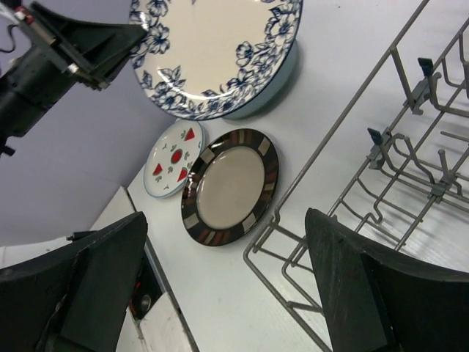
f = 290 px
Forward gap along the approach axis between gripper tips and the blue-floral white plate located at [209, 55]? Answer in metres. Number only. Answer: 0.217
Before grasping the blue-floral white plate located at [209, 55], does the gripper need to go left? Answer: Yes.
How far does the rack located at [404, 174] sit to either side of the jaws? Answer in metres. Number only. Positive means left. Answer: -0.189
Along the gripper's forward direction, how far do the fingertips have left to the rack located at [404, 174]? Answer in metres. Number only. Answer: 0.121
